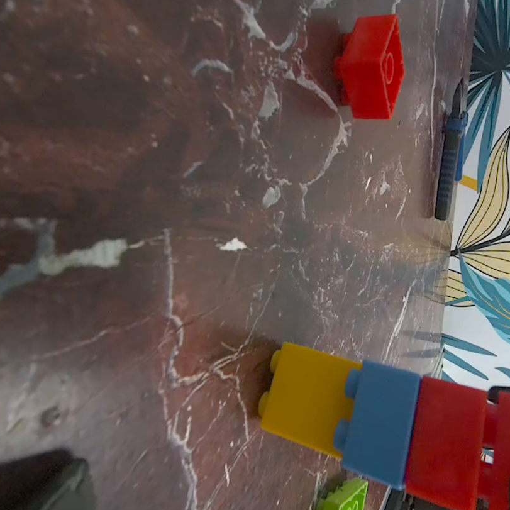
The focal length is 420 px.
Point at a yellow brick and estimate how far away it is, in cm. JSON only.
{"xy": [305, 404], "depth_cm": 15.7}
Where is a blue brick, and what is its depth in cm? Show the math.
Pixel: (372, 441)
Opposite edges: (350, 420), (411, 429)
Size in pixels = √((411 - 350)² + (429 - 420)²) = 62 px
Actual size ≈ 1.9 cm
Depth = focal length · actual size / size in pixels = 420 · 1.9 / 62 = 12.9 cm
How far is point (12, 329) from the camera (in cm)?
7.9
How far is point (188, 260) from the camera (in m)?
0.122
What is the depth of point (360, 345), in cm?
29.3
